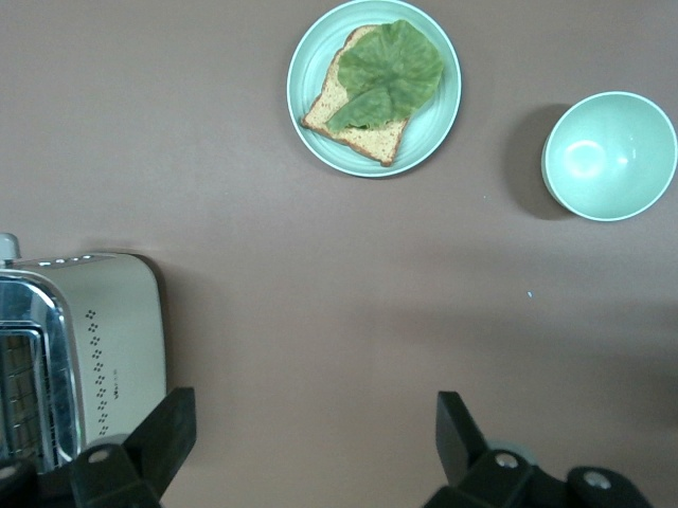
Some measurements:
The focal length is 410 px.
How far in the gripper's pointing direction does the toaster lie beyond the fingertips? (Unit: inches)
8.3 in

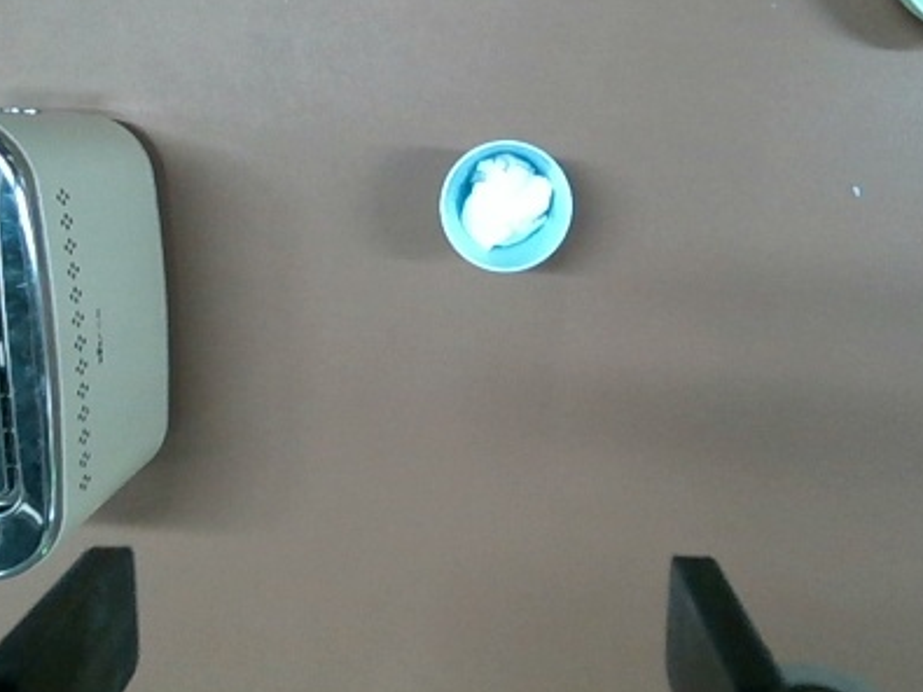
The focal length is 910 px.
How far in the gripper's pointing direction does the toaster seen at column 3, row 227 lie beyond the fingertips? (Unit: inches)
11.3 in

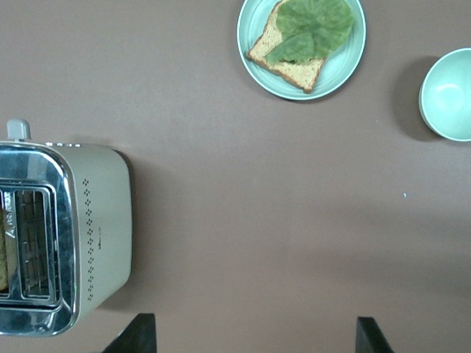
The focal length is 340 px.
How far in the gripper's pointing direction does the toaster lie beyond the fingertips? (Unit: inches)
9.9 in

